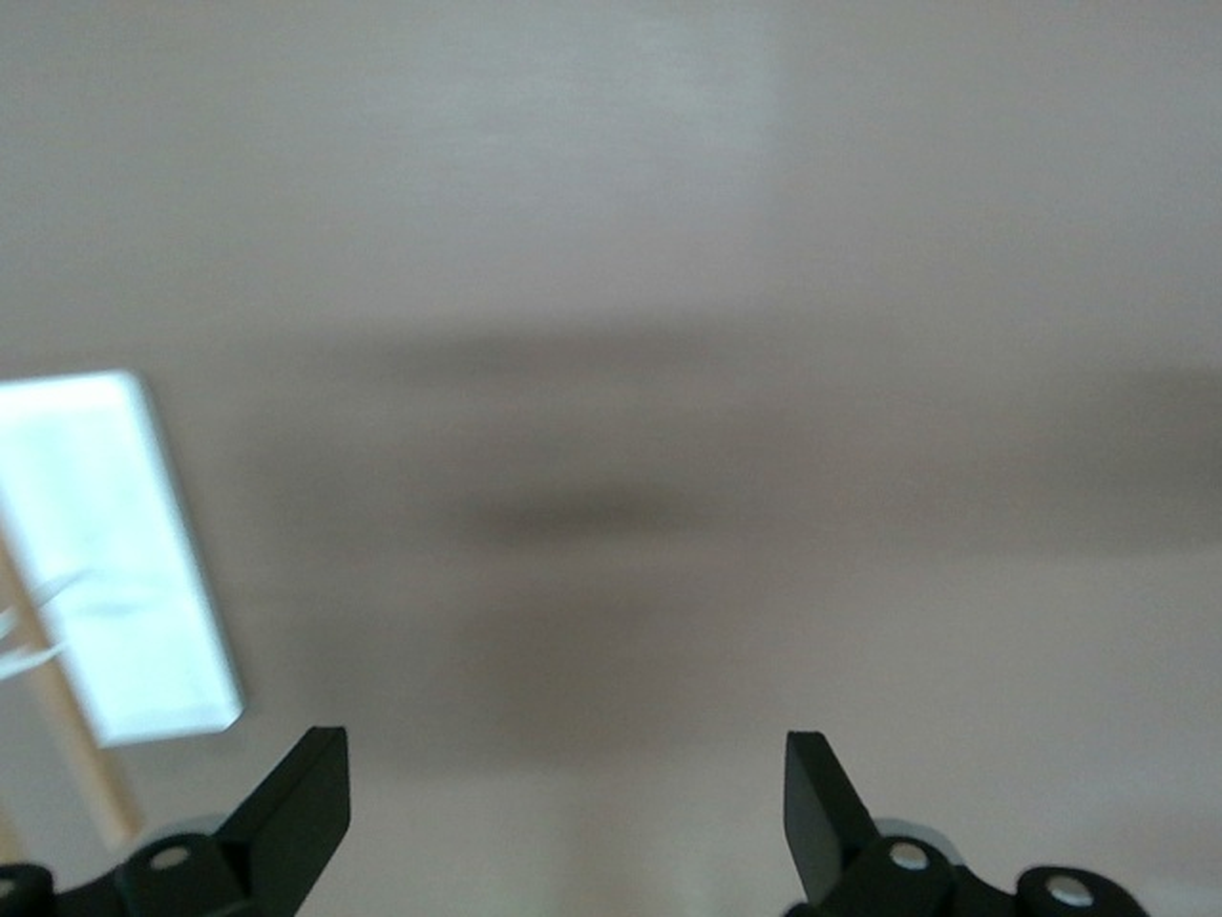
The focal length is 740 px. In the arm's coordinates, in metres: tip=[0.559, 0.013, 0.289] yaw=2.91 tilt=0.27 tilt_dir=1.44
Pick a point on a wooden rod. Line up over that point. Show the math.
Wooden rod: at (96, 768)
Spot straight below the gripper: (584, 401)
Offset right in the picture: about -0.252 m
Offset up in the picture: about -0.154 m
Picture right, in the arm's axes = (cos(yaw), sin(yaw)) = (cos(2.91), sin(2.91)) = (-0.973, 0.230)
Picture up, in the arm's axes = (-sin(yaw), cos(yaw)) = (-0.230, -0.973)
Move = offset right * picture right + offset up * picture up = -0.252 * (-0.973, 0.230) + (-0.154) * (-0.230, -0.973) = (0.281, 0.092) m
Target = tip + move = (0.559, 0.013) + (0.281, 0.092) = (0.840, 0.105) m
Distance to move = sqrt(0.281^2 + 0.092^2) = 0.296 m
Already lined up (within 0.02 m)? 0.296 >= 0.02, so no
